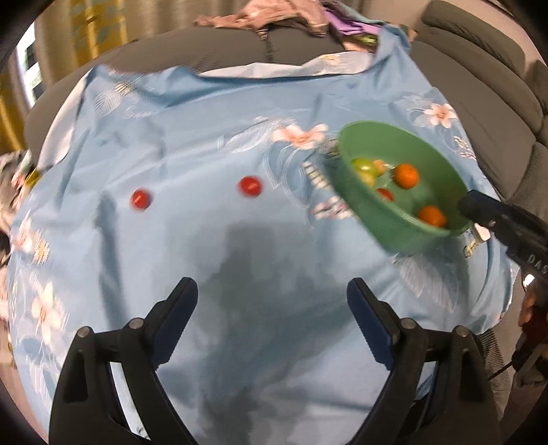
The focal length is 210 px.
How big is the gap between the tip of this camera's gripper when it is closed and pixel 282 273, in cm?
8.2

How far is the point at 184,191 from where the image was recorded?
0.864 ft

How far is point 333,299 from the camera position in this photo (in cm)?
19.1

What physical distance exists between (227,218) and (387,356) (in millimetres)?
218

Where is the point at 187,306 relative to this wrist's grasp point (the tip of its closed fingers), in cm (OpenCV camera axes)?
(-4.3, 0.7, -3.7)

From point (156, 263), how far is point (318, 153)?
0.252m

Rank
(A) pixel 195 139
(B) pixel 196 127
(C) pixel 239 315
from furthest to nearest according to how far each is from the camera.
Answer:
(B) pixel 196 127
(A) pixel 195 139
(C) pixel 239 315

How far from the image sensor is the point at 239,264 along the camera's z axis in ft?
0.701

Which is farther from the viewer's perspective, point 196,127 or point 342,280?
point 196,127

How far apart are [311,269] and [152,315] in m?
0.168

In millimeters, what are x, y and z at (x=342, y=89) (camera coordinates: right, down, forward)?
(178, -354, 450)

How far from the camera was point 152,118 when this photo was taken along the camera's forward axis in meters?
0.372

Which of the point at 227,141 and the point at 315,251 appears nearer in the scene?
the point at 315,251

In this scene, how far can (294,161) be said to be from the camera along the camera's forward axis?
26.4 centimetres

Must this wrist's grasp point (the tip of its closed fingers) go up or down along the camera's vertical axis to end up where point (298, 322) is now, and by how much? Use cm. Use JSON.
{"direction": "down", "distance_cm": 5.7}

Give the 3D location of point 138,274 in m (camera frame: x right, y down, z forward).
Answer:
(-0.153, 0.056, 0.195)

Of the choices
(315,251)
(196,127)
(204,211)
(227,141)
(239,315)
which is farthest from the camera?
(196,127)

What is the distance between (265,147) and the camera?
295 millimetres

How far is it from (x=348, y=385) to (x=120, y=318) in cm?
23.2

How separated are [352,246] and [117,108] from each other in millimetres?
566

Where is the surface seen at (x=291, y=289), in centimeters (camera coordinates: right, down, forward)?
(1.7, 6.5, 20.1)

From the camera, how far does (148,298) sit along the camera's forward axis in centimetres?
18.2

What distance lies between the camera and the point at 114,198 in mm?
235

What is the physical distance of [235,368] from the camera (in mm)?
151

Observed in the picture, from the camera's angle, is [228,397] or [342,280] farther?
[342,280]

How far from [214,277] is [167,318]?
0.132m

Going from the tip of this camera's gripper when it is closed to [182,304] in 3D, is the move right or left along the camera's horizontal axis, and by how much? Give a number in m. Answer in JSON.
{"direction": "left", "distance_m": 0.044}
